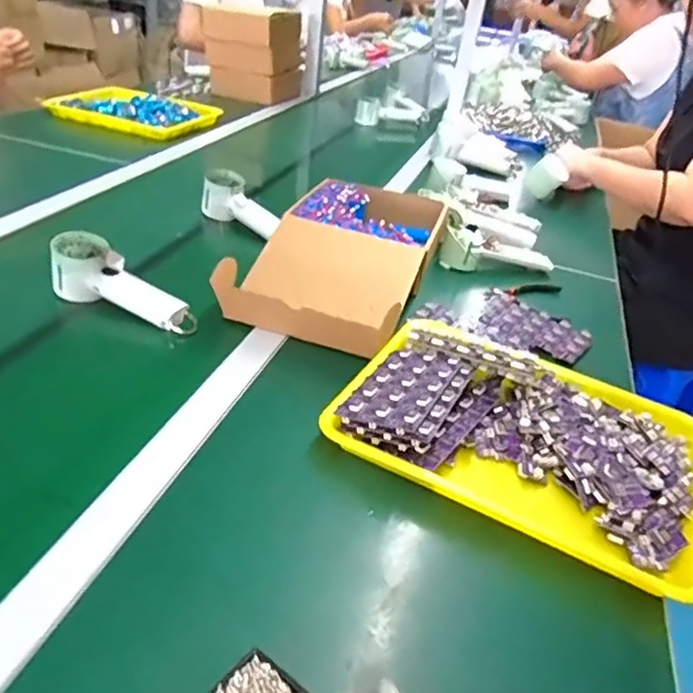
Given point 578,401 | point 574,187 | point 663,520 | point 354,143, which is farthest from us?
point 354,143

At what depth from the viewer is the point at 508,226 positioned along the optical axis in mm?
984

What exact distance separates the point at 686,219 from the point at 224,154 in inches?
55.28

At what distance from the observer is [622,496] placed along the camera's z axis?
511mm

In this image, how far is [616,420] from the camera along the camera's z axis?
1.900 feet

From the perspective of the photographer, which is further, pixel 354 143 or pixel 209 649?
pixel 354 143

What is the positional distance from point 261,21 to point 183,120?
441mm

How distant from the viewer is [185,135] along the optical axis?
1.33m

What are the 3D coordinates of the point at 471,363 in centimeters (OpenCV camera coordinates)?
(12.7, 1.8, 60.1)

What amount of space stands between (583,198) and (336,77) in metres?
1.42

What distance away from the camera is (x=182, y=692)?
41.5 centimetres

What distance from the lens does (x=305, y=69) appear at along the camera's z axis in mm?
1785

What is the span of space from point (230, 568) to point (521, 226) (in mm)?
748

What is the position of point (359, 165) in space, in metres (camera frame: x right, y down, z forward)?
(0.044, -0.606, 1.988)

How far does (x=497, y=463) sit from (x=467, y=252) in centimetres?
42.2

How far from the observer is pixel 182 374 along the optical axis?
2.352 feet

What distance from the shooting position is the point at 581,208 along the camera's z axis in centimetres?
120.8

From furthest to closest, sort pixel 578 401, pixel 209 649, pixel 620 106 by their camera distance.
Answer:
pixel 620 106, pixel 578 401, pixel 209 649

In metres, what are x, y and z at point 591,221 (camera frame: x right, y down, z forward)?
(0.479, -0.245, 1.162)

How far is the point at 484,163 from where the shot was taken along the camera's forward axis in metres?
1.36

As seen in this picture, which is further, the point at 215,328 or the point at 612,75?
the point at 612,75

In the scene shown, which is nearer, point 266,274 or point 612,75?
point 266,274
